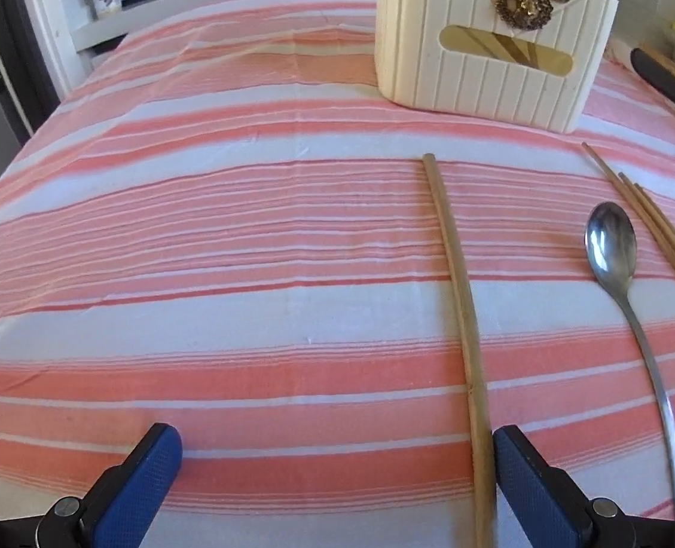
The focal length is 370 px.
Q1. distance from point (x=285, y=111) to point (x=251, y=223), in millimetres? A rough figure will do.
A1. 106

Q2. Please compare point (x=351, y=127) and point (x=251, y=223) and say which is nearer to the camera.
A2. point (x=251, y=223)

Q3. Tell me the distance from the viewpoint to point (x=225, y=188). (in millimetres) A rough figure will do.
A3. 178

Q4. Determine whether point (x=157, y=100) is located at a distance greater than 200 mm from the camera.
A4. yes

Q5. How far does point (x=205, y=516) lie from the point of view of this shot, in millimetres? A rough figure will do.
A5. 88

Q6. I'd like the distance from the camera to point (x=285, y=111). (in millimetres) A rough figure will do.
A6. 226

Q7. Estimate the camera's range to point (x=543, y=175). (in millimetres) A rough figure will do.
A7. 191

